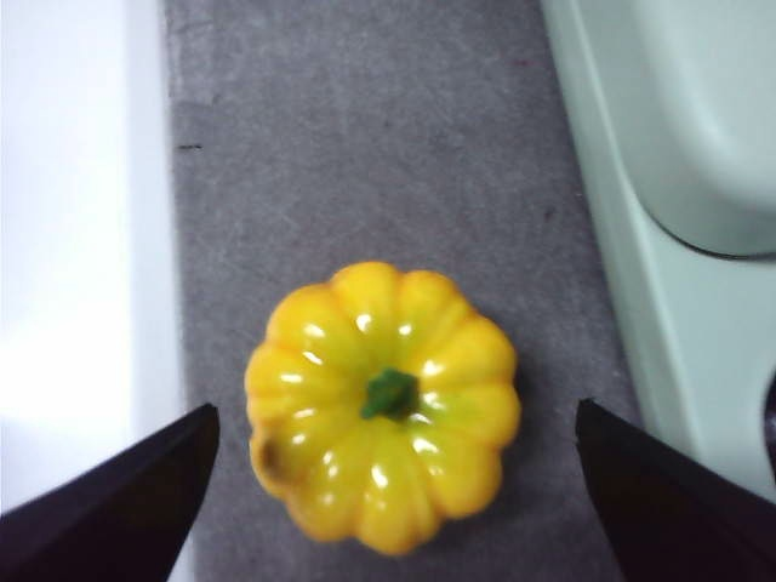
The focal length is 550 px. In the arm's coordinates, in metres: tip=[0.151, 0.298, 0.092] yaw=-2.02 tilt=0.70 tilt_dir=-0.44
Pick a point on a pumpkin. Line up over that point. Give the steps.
Pumpkin: at (382, 399)
Where the gripper would land: (401, 425)
Error right in the image ≈ -0.005 m
Error up in the image ≈ 0.006 m
Image right, in the arm's axes = (cos(yaw), sin(yaw)) = (cos(-2.02), sin(-2.02)) = (-0.434, -0.901)
Image up, in the arm's axes = (-sin(yaw), cos(yaw)) = (0.901, -0.434)
Move = error right × image right + error up × image up = -0.005 × (-0.434, -0.901) + 0.006 × (0.901, -0.434) = (0.008, 0.002) m
Goal = tip + move = (0.151, 0.298) + (0.008, 0.002) = (0.159, 0.300) m
Length of the move = √(0.008² + 0.002²) = 0.008 m
Lined up before the move (within 0.02 m)? 0.008 < 0.02, so yes
